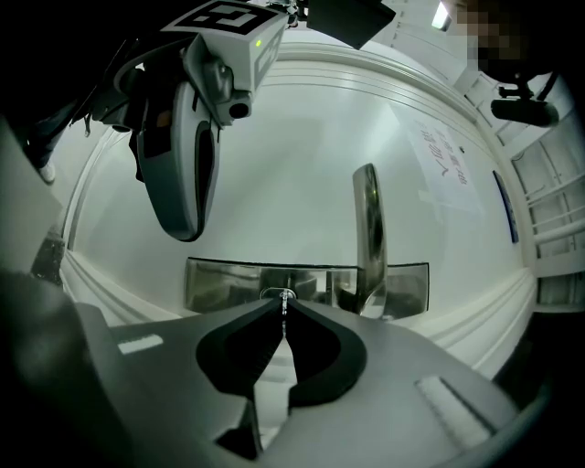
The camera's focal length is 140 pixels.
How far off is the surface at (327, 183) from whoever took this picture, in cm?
18.5
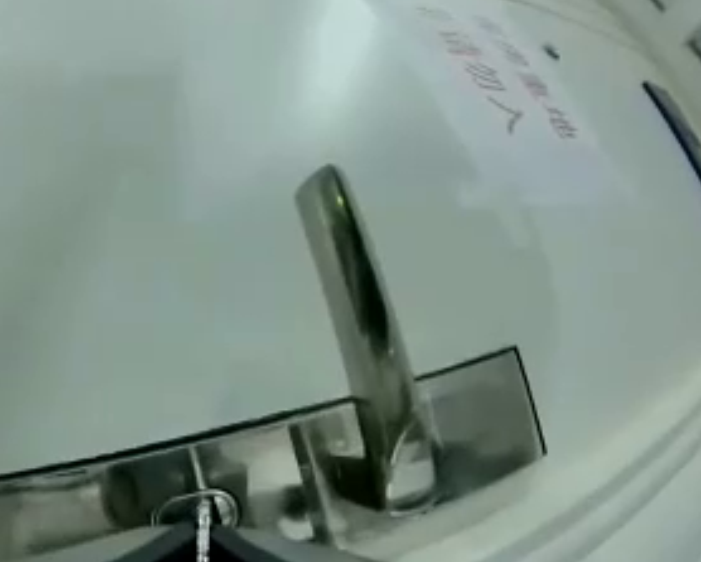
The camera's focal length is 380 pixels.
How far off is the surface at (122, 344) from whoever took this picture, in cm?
16.2
